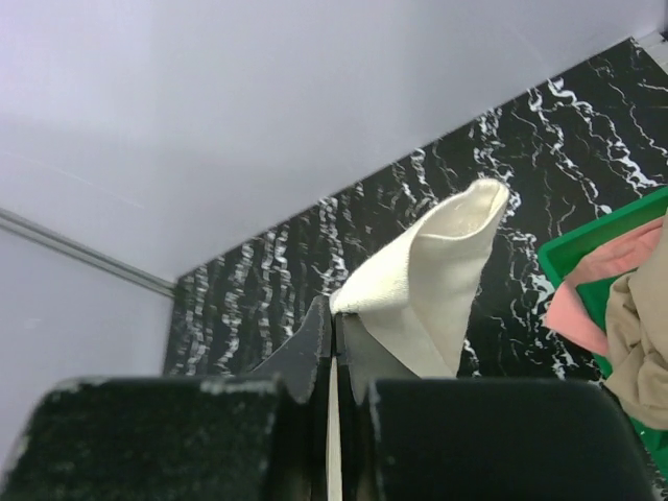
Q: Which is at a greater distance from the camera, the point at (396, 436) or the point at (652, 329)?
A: the point at (652, 329)
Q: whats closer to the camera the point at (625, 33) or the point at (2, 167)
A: the point at (625, 33)
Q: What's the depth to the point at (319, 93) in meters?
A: 0.673m
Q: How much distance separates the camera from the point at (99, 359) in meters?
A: 0.903m
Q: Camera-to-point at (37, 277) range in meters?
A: 0.858m
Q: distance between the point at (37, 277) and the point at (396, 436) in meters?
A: 1.048m
